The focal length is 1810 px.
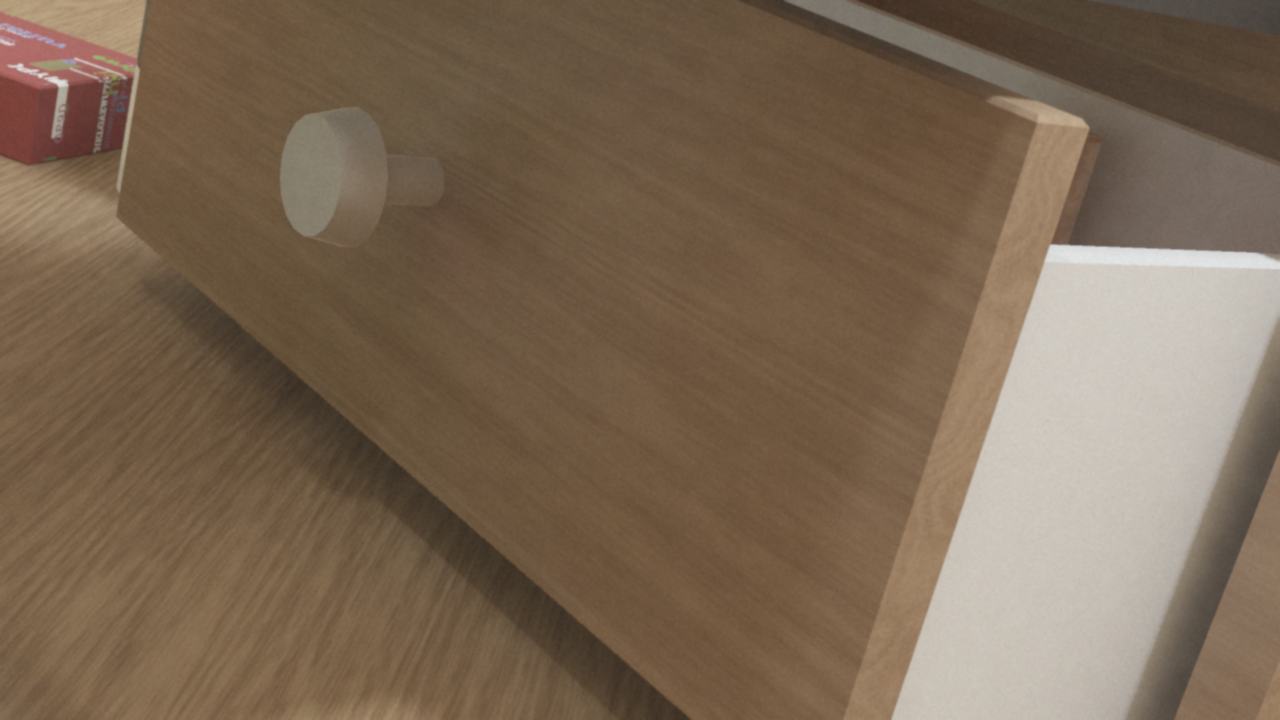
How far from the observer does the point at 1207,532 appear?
335 mm

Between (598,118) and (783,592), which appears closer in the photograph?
(783,592)

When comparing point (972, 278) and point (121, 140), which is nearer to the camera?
point (972, 278)

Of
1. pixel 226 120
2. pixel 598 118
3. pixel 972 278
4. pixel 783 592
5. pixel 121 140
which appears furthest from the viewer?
pixel 121 140

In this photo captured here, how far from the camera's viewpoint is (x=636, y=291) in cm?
32.1

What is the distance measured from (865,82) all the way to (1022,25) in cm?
33.8

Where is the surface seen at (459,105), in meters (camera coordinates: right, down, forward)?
(-0.036, -0.051, 0.363)

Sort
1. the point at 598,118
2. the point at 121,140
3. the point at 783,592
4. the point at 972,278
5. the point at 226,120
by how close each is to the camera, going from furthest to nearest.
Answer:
1. the point at 121,140
2. the point at 226,120
3. the point at 598,118
4. the point at 783,592
5. the point at 972,278

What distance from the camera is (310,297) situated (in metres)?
0.410

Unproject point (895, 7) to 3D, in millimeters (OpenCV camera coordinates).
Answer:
(90, -124, 639)

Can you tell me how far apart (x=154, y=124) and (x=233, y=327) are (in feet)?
0.185

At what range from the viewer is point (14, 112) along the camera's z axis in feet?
1.850

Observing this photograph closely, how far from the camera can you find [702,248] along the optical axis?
308 millimetres

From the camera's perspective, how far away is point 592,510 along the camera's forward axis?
0.332 metres

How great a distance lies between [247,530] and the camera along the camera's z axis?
373mm

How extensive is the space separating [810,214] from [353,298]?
14.0cm

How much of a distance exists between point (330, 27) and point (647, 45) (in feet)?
0.361

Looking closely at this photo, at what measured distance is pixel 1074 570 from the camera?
12.27 inches

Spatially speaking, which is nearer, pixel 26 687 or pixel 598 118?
pixel 26 687

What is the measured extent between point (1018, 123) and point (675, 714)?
143 mm

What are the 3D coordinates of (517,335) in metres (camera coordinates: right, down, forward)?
(-0.024, -0.005, 0.349)

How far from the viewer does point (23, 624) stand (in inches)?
12.52

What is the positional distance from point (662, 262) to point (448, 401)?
0.072 m
